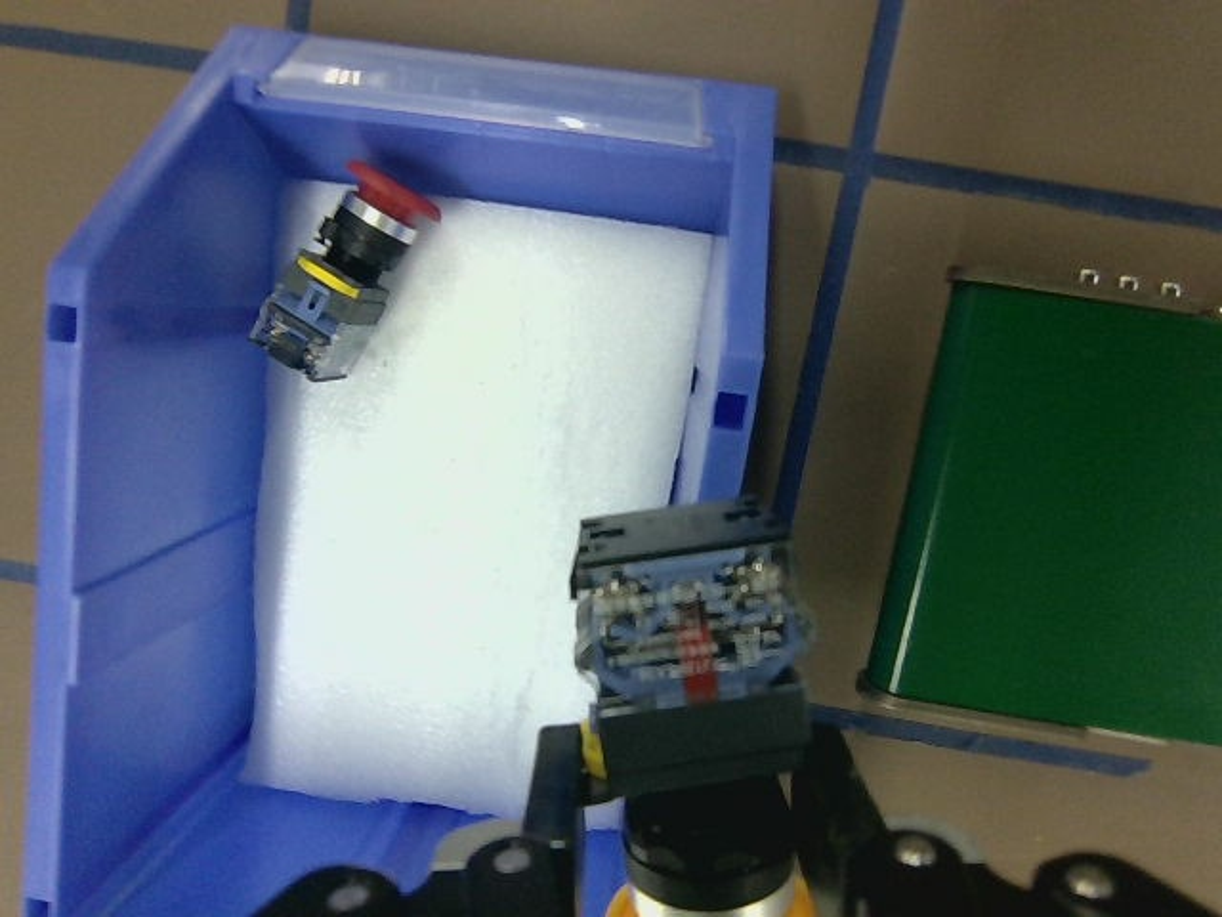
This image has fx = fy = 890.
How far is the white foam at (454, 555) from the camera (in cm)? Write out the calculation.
Physical span ≈ 25.5 cm
Edge pixels: (420, 800), (504, 208)
Apparent span = √((504 − 420)² + (800 − 208)²) = 598 px
Depth = focal length × physical span / apparent span = 890 × 25.5 / 598 = 38.0 cm
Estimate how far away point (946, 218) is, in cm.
36.3
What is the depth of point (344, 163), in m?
0.341
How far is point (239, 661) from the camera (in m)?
0.379
